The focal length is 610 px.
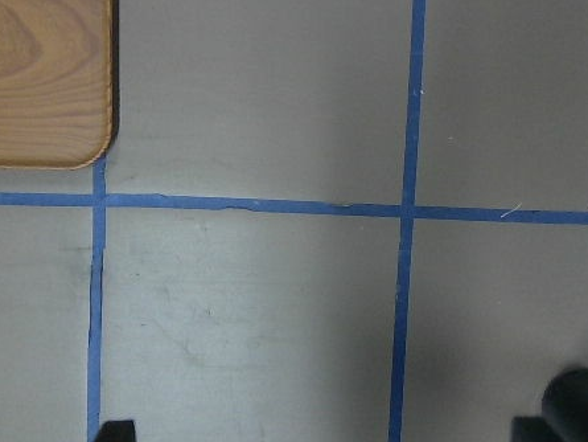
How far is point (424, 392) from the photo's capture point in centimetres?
49.2

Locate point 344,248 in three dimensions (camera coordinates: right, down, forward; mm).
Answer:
(39, 21, 482)

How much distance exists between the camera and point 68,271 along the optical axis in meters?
0.479

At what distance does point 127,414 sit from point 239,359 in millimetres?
101

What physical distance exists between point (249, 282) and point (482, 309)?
18.5 cm

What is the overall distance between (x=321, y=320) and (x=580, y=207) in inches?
8.67

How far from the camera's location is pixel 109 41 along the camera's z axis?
1.517 ft

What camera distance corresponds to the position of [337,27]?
0.468 meters

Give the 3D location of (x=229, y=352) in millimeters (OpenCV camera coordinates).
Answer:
(-52, 105, 487)

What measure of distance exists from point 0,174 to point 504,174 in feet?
1.290

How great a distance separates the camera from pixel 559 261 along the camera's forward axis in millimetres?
486

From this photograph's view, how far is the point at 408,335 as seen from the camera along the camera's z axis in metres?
0.488

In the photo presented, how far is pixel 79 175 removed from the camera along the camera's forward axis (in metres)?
0.473

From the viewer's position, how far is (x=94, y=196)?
0.475 meters

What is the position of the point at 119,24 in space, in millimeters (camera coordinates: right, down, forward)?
(-135, -152, 465)

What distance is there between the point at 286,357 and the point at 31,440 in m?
0.217

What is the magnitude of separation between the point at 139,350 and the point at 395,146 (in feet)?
0.847

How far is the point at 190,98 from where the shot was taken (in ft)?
1.543
